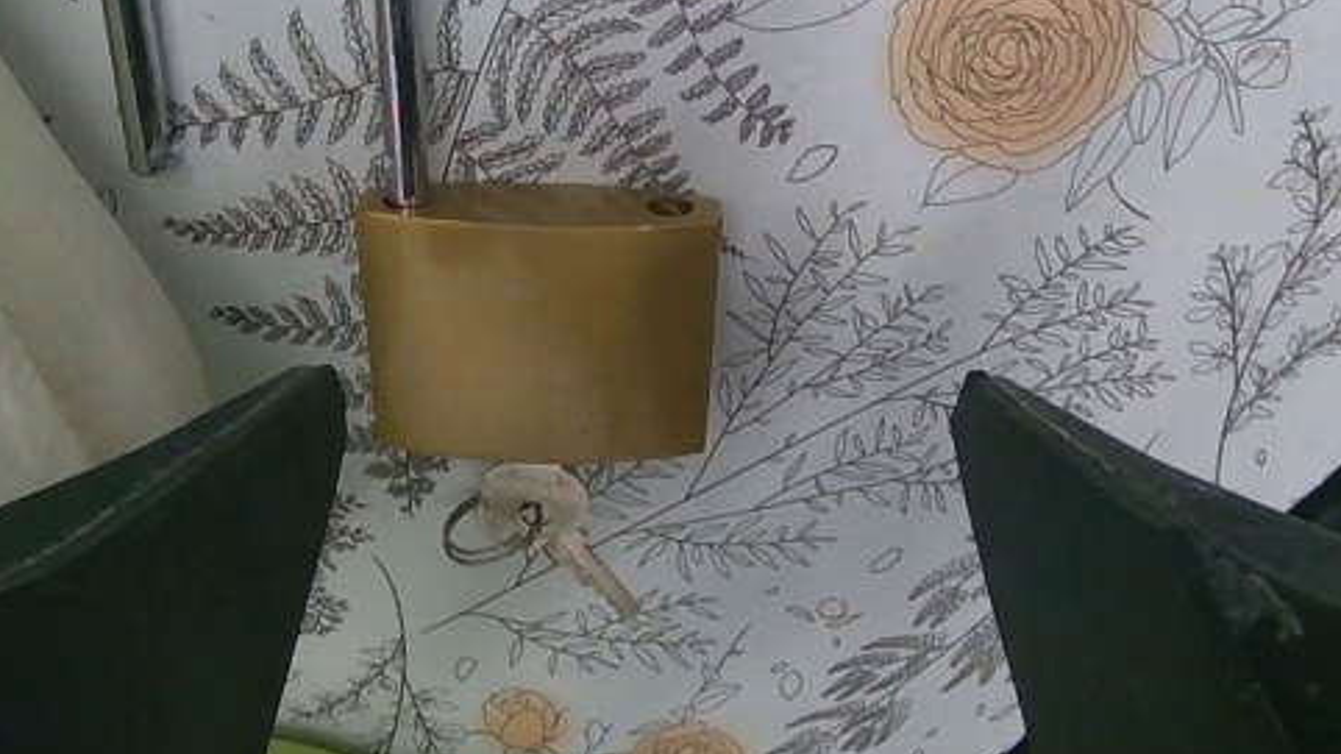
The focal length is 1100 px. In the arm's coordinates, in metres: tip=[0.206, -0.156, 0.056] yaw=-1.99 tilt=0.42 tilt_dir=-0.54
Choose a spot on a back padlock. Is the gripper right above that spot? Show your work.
Back padlock: at (535, 313)
Spot straight below the gripper: (642, 307)
Offset right in the image ≈ -0.017 m
Offset up in the image ≈ 0.000 m
Image right, in the arm's axes = (cos(yaw), sin(yaw)) = (cos(-1.99), sin(-1.99)) = (-0.407, -0.913)
Image up, in the arm's axes = (-sin(yaw), cos(yaw)) = (0.913, -0.407)
Move = offset right × image right + offset up × image up = -0.017 × (-0.407, -0.913) + 0.000 × (0.913, -0.407) = (0.007, 0.016) m
Goal = tip + move = (0.206, -0.156) + (0.007, 0.016) = (0.213, -0.140) m
Length of the move = √(0.007² + 0.016²) = 0.017 m
Lined up (within 0.02 m)? 0.017 < 0.02, so yes
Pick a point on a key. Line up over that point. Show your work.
Key: at (543, 499)
Spot straight below the gripper: (642, 307)
Offset right in the image ≈ -0.019 m
Offset up in the image ≈ -0.049 m
Image right, in the arm's axes = (cos(yaw), sin(yaw)) = (cos(-1.99), sin(-1.99)) = (-0.407, -0.913)
Image up, in the arm's axes = (-sin(yaw), cos(yaw)) = (0.913, -0.407)
Move = offset right × image right + offset up × image up = -0.019 × (-0.407, -0.913) + (-0.049) × (0.913, -0.407) = (-0.037, 0.037) m
Goal = tip + move = (0.206, -0.156) + (-0.037, 0.037) = (0.169, -0.119) m
Length of the move = √((-0.037)² + 0.037²) = 0.052 m
Already lined up (within 0.02 m)? 0.052 ≥ 0.02, so no
